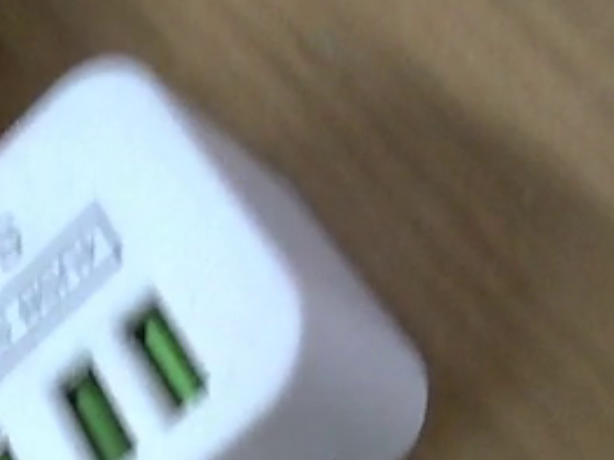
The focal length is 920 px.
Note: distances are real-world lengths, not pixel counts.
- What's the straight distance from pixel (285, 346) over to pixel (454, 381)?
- 4.6 centimetres
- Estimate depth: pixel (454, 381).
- 11.8 centimetres
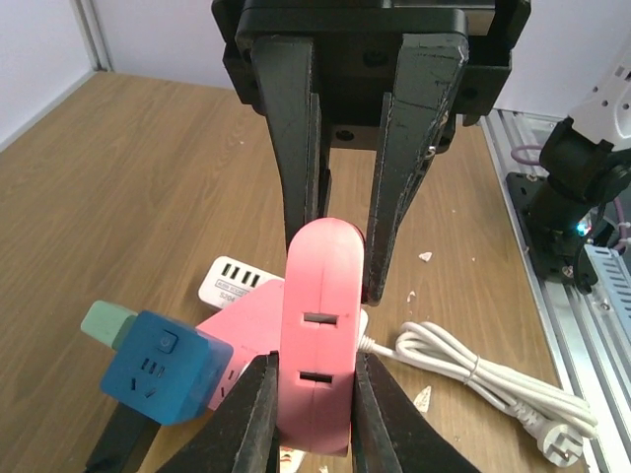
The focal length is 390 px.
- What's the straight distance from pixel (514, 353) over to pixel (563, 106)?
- 55.8 centimetres
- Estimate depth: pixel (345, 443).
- 8.3 centimetres
